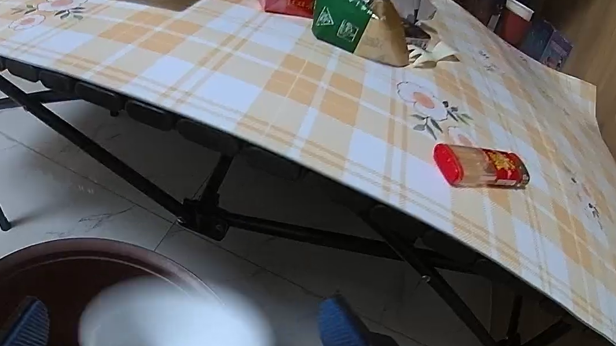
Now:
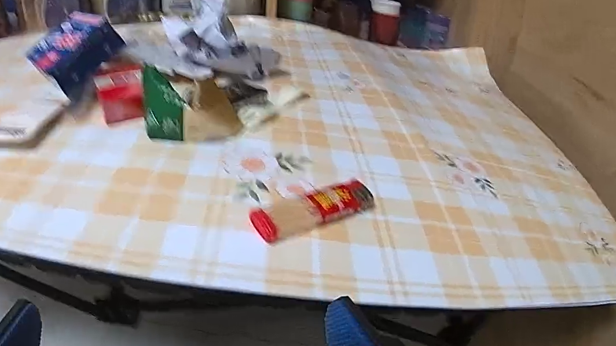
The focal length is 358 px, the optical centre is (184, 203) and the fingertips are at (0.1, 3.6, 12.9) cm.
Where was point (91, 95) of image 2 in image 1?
out of view
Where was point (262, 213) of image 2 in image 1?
[450, 150]
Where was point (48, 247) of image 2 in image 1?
[208, 111]
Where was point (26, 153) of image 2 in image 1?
[168, 12]
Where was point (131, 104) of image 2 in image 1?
out of view
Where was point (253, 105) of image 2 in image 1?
[416, 46]
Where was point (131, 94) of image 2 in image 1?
out of view
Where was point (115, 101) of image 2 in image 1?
out of view
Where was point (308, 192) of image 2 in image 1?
[478, 147]
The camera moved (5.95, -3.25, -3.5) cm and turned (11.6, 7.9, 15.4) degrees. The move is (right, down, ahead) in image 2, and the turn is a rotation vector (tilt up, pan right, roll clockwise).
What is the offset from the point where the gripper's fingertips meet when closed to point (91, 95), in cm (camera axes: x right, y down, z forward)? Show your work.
Match in image 1: out of view, so can't triangulate
Depth ≈ 32.3 cm
Right of the camera ≈ -8.9 cm
Down from the camera ≈ -10.4 cm
From the fingertips = (right, down, depth) - fingertips = (-8.9, -10.4, 32.3) - (0.1, 3.6, 12.9) = (-9.0, -14.0, 19.4) cm
Between the fingers? no
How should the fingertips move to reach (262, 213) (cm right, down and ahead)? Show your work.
Match in image 1: (450, 150)
Lens distortion: too large to triangulate
Depth ≈ 19.6 cm
Right of the camera = (x - centre x) * depth / focal length = (262 - 184) * 19.6 / 358 = 4.3 cm
Down from the camera = (y - centre y) * depth / focal length = (213 - 203) * 19.6 / 358 = 0.5 cm
From the fingertips = (right, down, depth) - fingertips = (4.3, 0.5, 19.6) - (0.1, 3.6, 12.9) = (4.2, -3.1, 6.7) cm
Between the fingers? no
